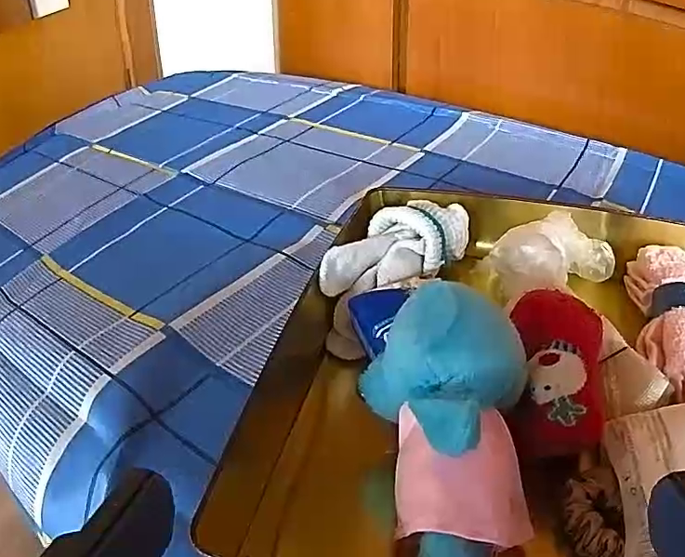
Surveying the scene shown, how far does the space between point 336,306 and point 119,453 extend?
145 mm

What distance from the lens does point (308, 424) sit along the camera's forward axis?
0.282 metres

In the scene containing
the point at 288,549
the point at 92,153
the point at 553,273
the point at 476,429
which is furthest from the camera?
the point at 92,153

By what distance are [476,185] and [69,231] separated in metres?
0.350

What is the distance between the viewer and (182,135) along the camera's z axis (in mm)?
595

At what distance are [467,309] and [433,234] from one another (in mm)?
121

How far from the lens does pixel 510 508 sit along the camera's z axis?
0.643 feet

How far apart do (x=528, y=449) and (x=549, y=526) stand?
0.037 metres

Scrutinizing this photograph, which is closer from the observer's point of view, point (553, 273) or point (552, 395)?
point (552, 395)

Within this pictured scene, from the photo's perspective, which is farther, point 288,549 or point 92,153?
point 92,153

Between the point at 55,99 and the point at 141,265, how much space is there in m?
1.472

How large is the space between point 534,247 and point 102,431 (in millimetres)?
255

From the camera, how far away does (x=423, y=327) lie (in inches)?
8.40

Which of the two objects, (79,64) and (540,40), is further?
(79,64)

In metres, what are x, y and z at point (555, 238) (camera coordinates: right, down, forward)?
(0.121, -0.024, 0.312)

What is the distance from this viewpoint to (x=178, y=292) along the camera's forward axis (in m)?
0.368

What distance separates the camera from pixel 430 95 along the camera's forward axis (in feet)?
2.198

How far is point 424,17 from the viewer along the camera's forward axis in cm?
61.9

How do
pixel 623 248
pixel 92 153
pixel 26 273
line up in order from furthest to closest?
pixel 92 153, pixel 26 273, pixel 623 248

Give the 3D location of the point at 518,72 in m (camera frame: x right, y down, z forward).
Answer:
(0.189, -0.230, 0.583)

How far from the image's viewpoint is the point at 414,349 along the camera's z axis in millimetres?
215

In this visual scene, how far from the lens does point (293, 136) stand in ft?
1.878

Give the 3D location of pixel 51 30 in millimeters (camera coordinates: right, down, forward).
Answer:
(-884, -737, 1432)
